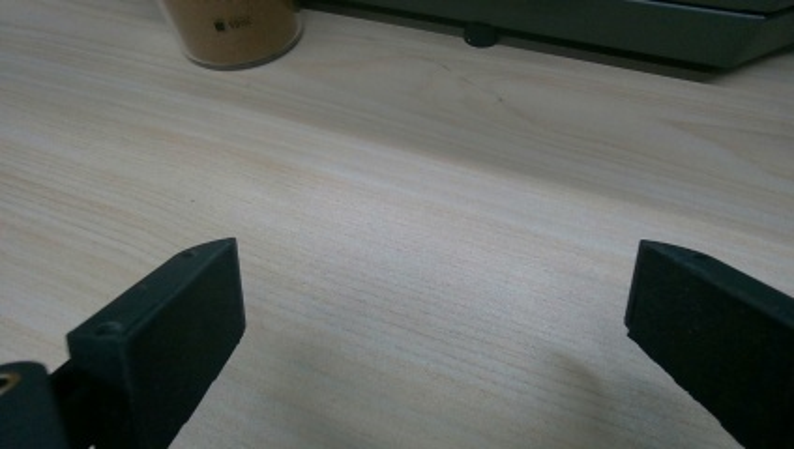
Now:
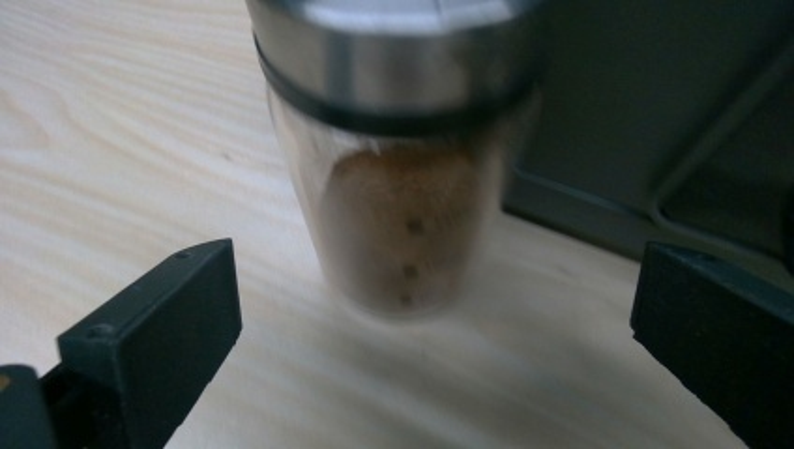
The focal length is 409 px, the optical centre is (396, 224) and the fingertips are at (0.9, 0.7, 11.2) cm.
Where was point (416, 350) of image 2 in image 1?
[242, 83]
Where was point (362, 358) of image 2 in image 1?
[194, 88]
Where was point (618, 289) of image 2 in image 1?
[411, 44]
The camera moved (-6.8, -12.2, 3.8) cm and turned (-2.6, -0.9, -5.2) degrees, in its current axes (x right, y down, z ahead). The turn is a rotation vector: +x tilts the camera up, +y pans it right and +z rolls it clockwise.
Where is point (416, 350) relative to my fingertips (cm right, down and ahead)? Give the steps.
In image 1: (242, 83)
Lens distortion: small
Corrected for the turn = (242, 83) rotated by (2.6, 0.9, 5.2) degrees = (261, 49)
Parallax in y = 49 - 350 = -301 px
Pixels from centre = 49 - 224 = -175 px
Depth = (focal length * move down - pixels from centre * move ahead) / parallax = (409 * (-12.2) - (-175) * 3.8) / (-301) = (-4989.8 - (-665)) / (-301) = -4324.8 / (-301) = 14.4 cm
Right of the camera = (x - centre x) * depth / focal length = (416 - 396) * 14.4 / 409 = 0.7 cm
Down from the camera = (y - centre y) * depth / focal length = (350 - 224) * 14.4 / 409 = 4.4 cm
From the fingertips = (right, down, depth) - fingertips = (0.7, 4.4, 14.4) - (0.9, 0.7, 11.2) = (-0.2, 3.7, 3.2) cm
Between the fingers? no
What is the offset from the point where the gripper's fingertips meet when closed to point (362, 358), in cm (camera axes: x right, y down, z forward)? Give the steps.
In image 1: (194, 88)
Lens distortion: small
Corrected for the turn = (194, 88) rotated by (2.6, 0.9, 5.2) degrees = (213, 50)
Parallax in y = 50 - 358 = -308 px
Pixels from centre = 50 - 224 = -174 px
Depth = (focal length * move down - pixels from centre * move ahead) / parallax = (409 * (-12.2) - (-174) * 3.8) / (-308) = (-4989.8 - (-661.2)) / (-308) = -4328.6 / (-308) = 14.1 cm
Right of the camera = (x - centre x) * depth / focal length = (362 - 396) * 14.1 / 409 = -1.2 cm
Down from the camera = (y - centre y) * depth / focal length = (358 - 224) * 14.1 / 409 = 4.6 cm
From the fingertips = (right, down, depth) - fingertips = (-1.2, 4.6, 14.1) - (0.9, 0.7, 11.2) = (-2.1, 3.9, 2.9) cm
Between the fingers? no
